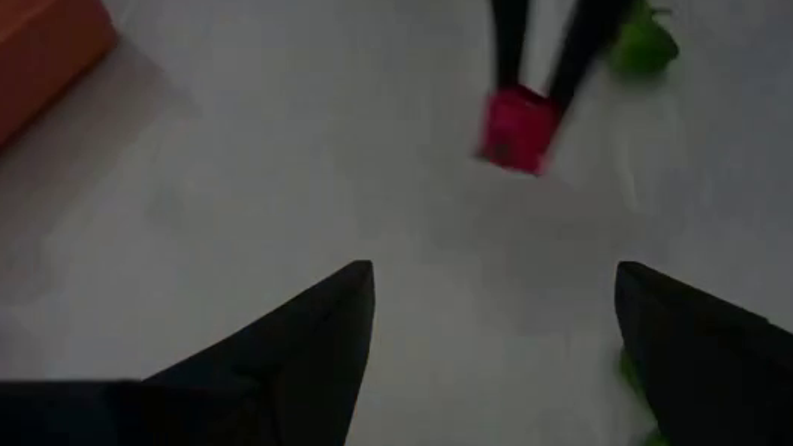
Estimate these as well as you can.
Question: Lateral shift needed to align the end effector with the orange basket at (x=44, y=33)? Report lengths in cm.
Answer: left: 25.5 centimeters

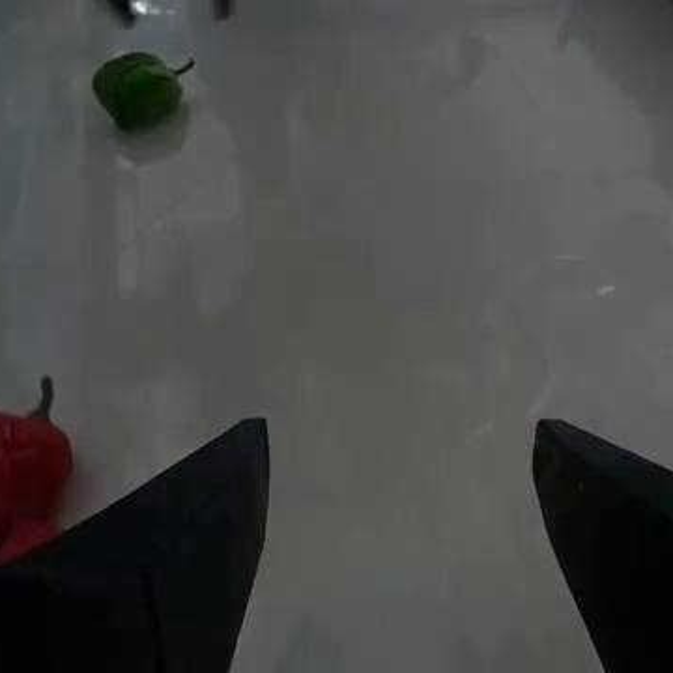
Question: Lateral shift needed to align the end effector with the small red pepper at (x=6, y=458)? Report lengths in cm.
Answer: left: 9.4 centimeters

